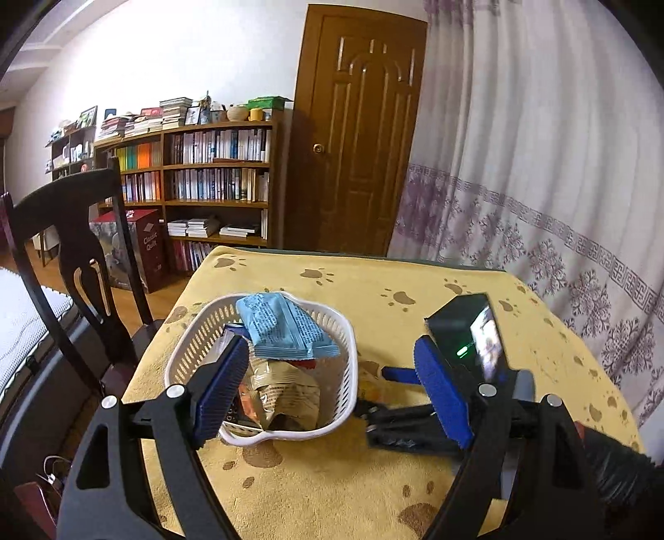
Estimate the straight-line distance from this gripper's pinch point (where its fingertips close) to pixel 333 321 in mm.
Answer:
153

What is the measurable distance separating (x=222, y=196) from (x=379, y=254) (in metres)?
1.21

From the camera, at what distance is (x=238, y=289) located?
392 millimetres

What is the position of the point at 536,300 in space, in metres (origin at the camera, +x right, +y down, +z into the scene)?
(0.538, 0.072, 0.501)

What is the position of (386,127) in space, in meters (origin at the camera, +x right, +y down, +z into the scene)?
(0.385, -0.973, 1.496)

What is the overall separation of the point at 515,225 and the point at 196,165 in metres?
1.74

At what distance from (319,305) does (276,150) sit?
1.41 meters

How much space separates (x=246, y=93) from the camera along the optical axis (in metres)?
1.35

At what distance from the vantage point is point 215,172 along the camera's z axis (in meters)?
1.47

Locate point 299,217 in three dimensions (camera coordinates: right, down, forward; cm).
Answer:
(-21.4, -39.6, 179.3)

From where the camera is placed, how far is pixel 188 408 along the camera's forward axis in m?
0.07

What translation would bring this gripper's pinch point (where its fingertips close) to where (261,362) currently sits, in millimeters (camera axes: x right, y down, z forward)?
(-52, 34, 53)

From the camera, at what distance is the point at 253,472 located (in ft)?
0.55

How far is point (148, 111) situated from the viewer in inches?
45.91

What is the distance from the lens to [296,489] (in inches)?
6.34

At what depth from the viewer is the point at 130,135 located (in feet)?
4.01

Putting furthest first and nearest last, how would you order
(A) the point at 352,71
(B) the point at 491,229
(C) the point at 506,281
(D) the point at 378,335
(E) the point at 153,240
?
1. (E) the point at 153,240
2. (A) the point at 352,71
3. (B) the point at 491,229
4. (C) the point at 506,281
5. (D) the point at 378,335

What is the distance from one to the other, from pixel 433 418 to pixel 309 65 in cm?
186.4

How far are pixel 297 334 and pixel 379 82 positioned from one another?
5.820 ft

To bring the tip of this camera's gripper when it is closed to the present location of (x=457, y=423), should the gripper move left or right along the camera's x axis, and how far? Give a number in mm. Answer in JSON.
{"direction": "right", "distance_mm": 41}

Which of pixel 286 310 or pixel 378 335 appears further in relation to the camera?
pixel 378 335

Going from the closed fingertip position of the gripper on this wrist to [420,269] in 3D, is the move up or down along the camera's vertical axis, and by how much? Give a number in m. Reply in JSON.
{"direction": "up", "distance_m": 0.042}

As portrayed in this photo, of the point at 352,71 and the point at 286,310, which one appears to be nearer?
the point at 286,310

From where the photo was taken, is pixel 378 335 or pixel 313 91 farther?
pixel 313 91

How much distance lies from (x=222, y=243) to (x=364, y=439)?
171.4cm

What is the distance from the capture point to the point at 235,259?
18.47 inches

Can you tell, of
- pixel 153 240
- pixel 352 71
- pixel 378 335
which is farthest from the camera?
pixel 153 240
